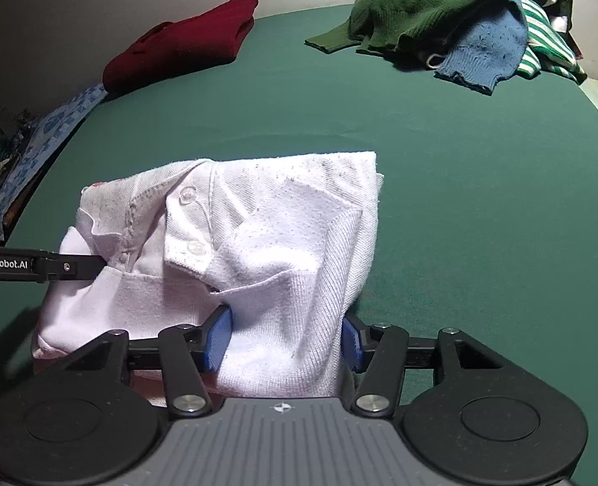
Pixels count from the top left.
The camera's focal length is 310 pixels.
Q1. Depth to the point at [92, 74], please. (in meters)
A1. 0.635 m.

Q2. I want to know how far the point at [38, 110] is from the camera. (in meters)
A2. 0.721 m.

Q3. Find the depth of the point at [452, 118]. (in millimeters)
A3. 244 mm.

